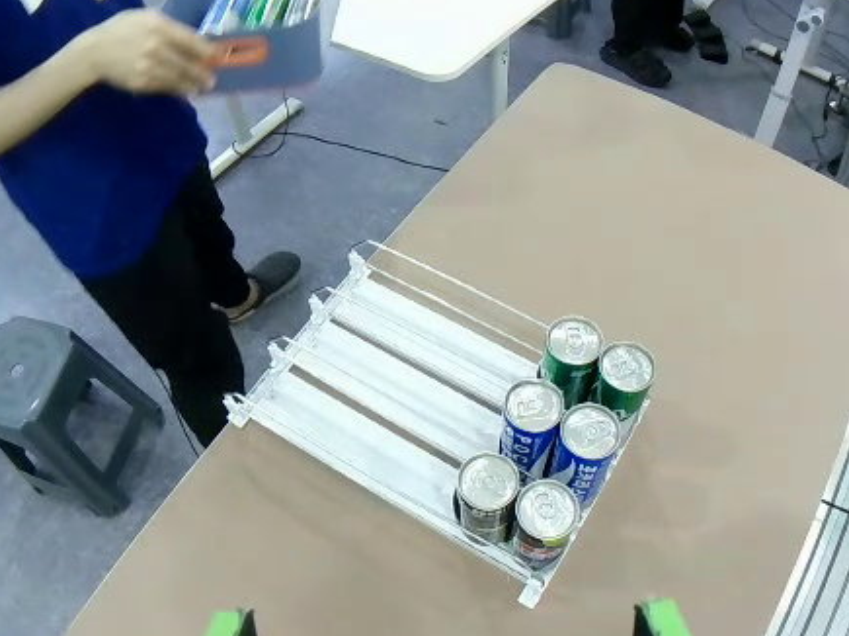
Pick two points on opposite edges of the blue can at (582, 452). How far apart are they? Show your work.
True size ≈ 4.7 cm
Edges: (556, 444), (610, 462)
Size in pixels = √((610 - 556)² + (462 - 444)²) = 57 px
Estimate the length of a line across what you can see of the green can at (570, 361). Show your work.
True size ≈ 4.8 cm
Edges: (542, 356), (596, 367)
Size in pixels = √((596 - 542)² + (367 - 356)²) = 55 px
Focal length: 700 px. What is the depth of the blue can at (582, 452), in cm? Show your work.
Depth = focal length × true size / size in pixels = 700 × 4.7 / 57 = 57.7 cm
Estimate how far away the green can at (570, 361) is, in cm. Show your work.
Depth = focal length × true size / size in pixels = 700 × 4.8 / 55 = 61.1 cm
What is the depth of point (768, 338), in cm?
77.9
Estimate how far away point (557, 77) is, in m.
1.00
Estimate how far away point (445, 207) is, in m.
0.88
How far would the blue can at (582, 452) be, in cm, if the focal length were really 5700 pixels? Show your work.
Depth = focal length × true size / size in pixels = 5700 × 4.7 / 57 = 470.0 cm
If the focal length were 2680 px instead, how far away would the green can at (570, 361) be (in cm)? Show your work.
Depth = focal length × true size / size in pixels = 2680 × 4.8 / 55 = 233.9 cm
